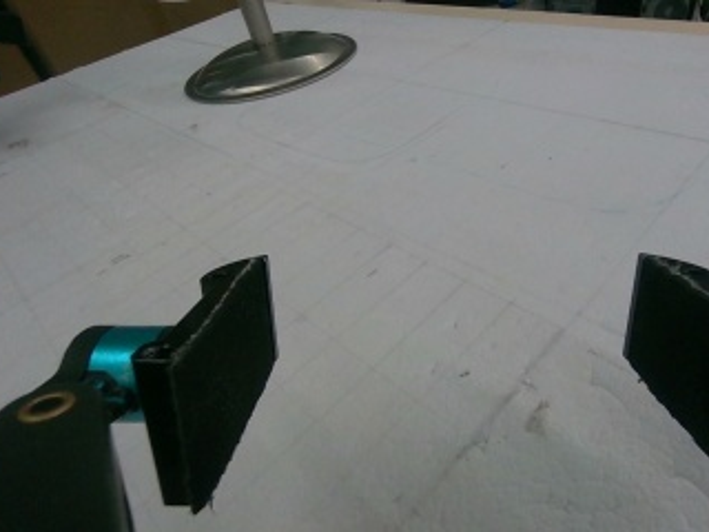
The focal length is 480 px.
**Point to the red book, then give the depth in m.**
I can't tell, because I don't see any red book.

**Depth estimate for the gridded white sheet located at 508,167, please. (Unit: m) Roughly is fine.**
Looks like 0.22 meters.

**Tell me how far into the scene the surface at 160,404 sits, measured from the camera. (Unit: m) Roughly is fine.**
Close to 0.07 meters.

